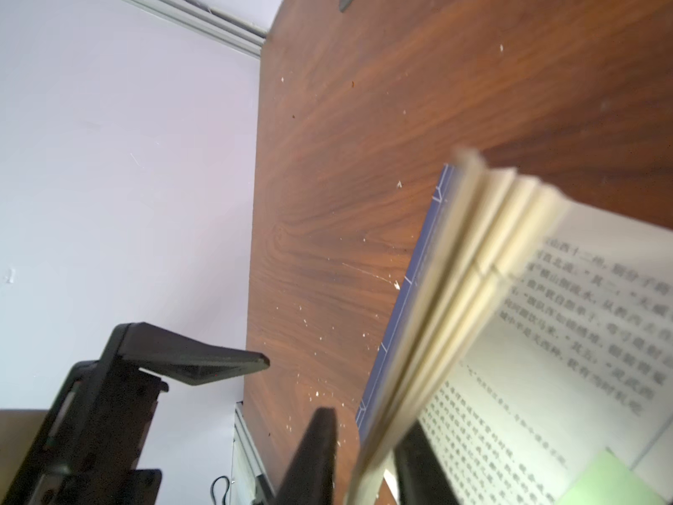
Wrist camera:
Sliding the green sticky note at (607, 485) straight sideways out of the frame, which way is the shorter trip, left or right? Right
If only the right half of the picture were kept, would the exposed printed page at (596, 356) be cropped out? No
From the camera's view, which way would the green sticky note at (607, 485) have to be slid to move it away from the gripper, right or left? Right
